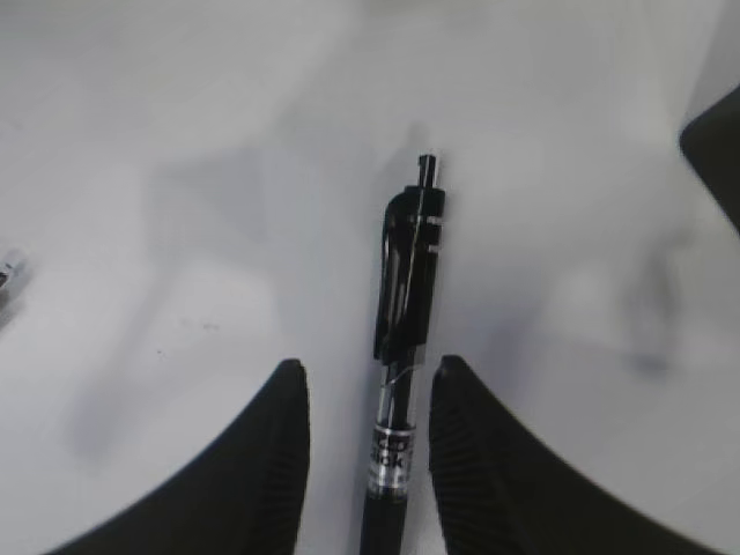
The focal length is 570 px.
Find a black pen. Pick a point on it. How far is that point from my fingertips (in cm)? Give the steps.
Where the fingertips would meet: pixel (366, 374), depth ≈ 12.1 cm
Black pen: pixel (412, 226), depth ≈ 15.4 cm
Forward = object depth − fingertip depth = 15.4 − 12.1 = 3.3 cm
Right of the fingertips ≈ 1.2 cm
Down from the fingertips ≈ -3.3 cm
Straight-line distance = √(forward² + right² + down²) = √(3.3² + 1.2² + (-3.3)²) = 4.8 cm
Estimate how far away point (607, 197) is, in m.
0.16
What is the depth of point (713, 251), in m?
0.17
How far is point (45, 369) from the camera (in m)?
0.16
